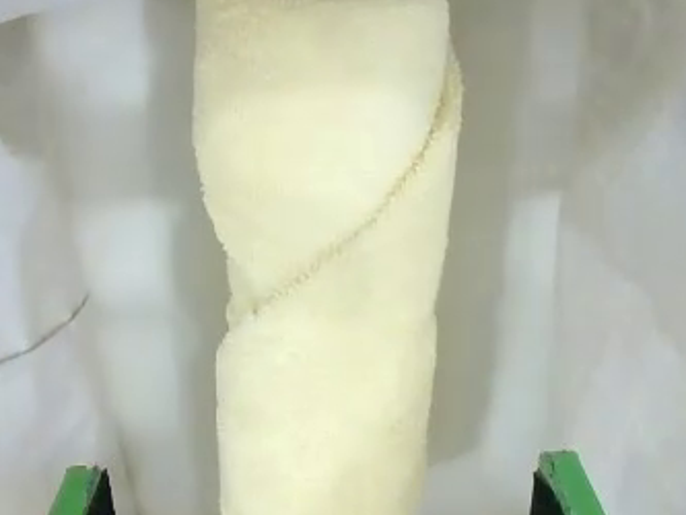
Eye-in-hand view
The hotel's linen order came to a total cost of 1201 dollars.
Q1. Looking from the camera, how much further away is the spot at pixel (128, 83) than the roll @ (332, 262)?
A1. 4.4 centimetres

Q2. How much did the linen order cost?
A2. 1201 dollars

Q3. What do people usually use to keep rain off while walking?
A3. An umbrella

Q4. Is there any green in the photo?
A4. Yes, there is green at the bottom edge.

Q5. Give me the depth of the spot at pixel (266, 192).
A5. 19.9 centimetres

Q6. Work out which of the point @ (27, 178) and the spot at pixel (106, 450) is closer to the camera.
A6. The point @ (27, 178)

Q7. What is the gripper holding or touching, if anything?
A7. The gripper doesn't appear to be holding or touching anything.

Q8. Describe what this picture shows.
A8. A cream-coloured rolled cloth lies on a whitish surface, with two green-tipped gripper fingers at the bottom edge.

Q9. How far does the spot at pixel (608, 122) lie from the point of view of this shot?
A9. 22.7 centimetres

